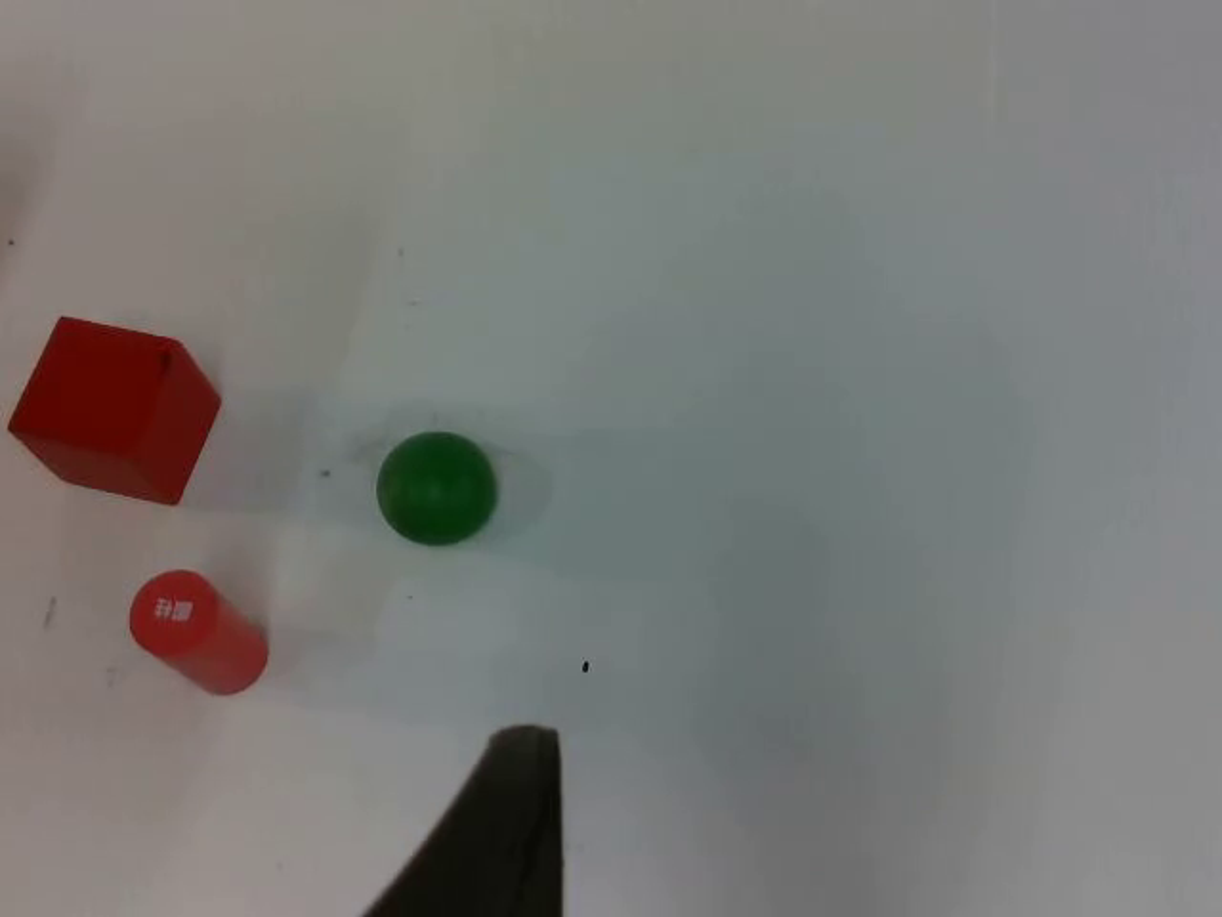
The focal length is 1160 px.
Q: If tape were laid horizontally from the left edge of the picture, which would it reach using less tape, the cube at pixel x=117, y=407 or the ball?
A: the cube
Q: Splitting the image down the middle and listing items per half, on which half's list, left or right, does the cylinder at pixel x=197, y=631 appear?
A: left
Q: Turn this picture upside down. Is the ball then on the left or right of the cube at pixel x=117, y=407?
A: left
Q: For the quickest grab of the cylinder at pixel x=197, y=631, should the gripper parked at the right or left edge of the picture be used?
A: left
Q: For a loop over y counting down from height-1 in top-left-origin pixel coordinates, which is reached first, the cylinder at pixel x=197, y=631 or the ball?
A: the cylinder
